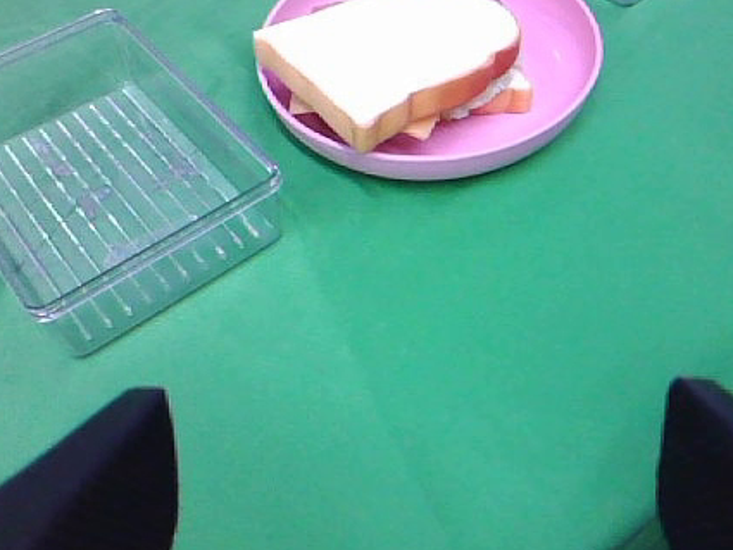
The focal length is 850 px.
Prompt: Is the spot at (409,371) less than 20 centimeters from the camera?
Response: No

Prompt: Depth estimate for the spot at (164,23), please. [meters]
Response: Approx. 0.590 meters

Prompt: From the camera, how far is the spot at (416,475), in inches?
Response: Approx. 15.0 inches

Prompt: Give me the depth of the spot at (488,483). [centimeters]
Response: Approx. 37.7 centimeters

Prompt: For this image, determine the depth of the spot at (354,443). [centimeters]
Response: Approx. 39.2 centimeters

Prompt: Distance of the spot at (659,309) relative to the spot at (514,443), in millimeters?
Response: Approx. 106 millimeters

